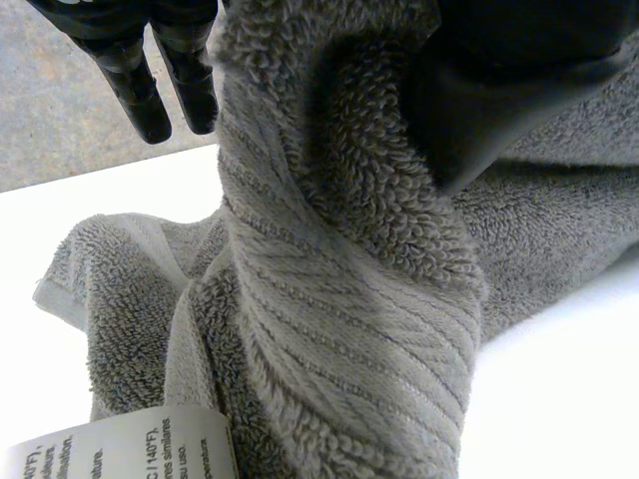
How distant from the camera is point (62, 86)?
0.545 metres

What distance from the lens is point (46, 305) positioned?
0.232m

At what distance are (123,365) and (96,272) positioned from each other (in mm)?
62

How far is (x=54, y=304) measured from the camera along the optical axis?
0.755ft

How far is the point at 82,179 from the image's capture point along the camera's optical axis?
1.869 ft

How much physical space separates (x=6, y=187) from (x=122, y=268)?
0.512 m

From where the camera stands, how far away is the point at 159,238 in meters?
0.260

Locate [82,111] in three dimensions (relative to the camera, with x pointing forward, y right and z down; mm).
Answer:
(565, -347, -192)

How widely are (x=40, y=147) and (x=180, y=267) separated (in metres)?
0.479

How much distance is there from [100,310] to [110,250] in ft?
0.140

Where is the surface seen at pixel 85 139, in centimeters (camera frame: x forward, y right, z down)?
(58.0, -35.1, -15.5)

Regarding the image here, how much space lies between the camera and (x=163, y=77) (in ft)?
1.942

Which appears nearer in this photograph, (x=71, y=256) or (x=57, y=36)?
(x=71, y=256)

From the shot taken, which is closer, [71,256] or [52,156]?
[71,256]

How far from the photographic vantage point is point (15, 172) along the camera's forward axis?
21.95 inches

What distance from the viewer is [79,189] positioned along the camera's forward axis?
0.545 m

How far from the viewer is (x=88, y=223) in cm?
23.6

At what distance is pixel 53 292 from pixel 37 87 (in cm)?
45.2

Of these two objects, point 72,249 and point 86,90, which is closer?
point 72,249

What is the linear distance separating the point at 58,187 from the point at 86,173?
54 millimetres

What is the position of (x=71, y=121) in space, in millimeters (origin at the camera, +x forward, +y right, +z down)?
(565, -362, -177)
